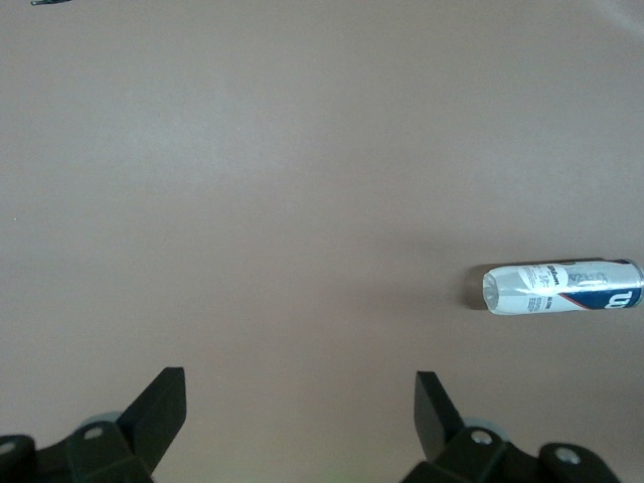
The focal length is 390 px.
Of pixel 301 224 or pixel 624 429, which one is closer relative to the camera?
pixel 301 224

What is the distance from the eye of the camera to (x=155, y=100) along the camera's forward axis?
0.593 m

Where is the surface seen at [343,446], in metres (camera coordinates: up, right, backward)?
(-0.350, 0.032, -0.678)

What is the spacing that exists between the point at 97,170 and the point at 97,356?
12.23 inches

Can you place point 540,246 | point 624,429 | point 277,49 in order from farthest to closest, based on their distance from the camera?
point 624,429 > point 540,246 > point 277,49

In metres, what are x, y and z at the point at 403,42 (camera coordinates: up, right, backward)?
(0.305, 0.117, -0.582)

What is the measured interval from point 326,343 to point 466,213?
12.21 inches

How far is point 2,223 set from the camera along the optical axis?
621 millimetres

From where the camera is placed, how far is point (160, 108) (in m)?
0.595

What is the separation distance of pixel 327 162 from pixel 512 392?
50.0 centimetres

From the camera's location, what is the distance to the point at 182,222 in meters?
0.621

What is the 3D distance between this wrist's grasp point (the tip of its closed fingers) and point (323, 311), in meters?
0.480

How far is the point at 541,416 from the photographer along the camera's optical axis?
26.36 inches

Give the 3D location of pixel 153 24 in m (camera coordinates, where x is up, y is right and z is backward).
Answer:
(0.331, -0.257, -0.578)

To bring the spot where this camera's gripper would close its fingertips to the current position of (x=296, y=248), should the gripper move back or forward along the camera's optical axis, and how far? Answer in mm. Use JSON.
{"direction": "forward", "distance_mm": 463}

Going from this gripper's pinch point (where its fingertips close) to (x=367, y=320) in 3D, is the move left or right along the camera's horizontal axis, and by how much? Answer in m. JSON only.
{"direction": "right", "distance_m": 0.081}

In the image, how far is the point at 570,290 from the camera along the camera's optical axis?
56.3cm

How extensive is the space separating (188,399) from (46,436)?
0.260 metres

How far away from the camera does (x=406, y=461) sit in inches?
26.86

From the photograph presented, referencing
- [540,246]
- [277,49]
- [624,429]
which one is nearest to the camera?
[277,49]

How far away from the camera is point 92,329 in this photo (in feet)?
2.123

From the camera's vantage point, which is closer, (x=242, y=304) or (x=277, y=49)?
(x=277, y=49)

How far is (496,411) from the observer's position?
2.192 ft

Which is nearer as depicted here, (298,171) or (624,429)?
(298,171)

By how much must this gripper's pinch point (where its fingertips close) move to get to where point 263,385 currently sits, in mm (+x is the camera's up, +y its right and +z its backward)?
(-176, -95, -497)

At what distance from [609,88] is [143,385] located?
0.890m

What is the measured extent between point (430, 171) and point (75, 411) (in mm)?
721
